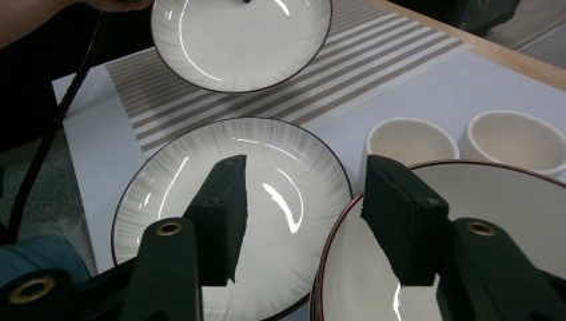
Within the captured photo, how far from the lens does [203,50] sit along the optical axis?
0.302 meters

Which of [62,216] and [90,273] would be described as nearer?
[90,273]

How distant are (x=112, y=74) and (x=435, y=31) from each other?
0.491 meters

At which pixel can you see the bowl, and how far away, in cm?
(527, 209), 12.3 cm

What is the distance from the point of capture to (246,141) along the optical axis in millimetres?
282

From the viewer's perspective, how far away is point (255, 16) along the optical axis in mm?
310

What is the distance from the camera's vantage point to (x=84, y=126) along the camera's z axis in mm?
356

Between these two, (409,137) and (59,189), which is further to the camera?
(59,189)

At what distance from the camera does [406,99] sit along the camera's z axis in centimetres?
34.2

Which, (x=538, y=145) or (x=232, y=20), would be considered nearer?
(x=538, y=145)

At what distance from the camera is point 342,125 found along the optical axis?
320 millimetres

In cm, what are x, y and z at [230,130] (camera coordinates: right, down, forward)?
(-5.0, -2.9, 28.1)

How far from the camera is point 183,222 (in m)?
0.070

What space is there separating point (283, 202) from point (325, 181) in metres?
0.040

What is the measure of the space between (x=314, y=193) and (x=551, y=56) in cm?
198.0

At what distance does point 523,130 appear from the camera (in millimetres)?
220

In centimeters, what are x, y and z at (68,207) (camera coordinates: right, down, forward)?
(-81.9, 18.2, 110.6)

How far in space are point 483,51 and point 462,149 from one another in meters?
0.315
